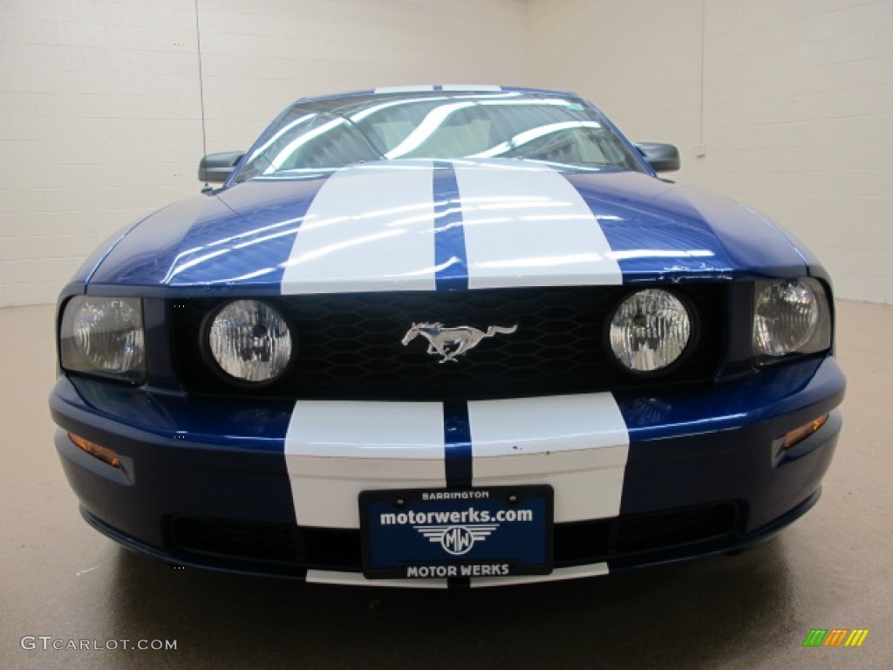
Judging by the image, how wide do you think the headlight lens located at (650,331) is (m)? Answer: about 0.16 meters
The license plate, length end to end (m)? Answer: about 0.35 meters
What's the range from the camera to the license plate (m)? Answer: about 1.78 meters
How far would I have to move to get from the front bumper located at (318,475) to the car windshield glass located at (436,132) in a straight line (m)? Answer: about 1.61 meters
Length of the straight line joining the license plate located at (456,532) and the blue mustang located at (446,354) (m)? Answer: about 0.34 meters
